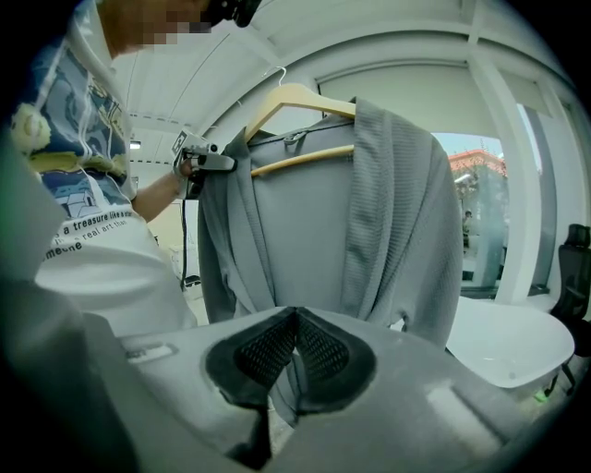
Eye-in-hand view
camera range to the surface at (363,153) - 14.7 centimetres
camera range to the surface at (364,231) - 15.9 centimetres
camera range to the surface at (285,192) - 20.8 centimetres
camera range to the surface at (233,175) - 23.0 centimetres
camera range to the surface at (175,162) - 21.4 centimetres
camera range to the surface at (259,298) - 22.4 centimetres
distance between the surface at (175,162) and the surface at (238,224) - 20.2 centimetres
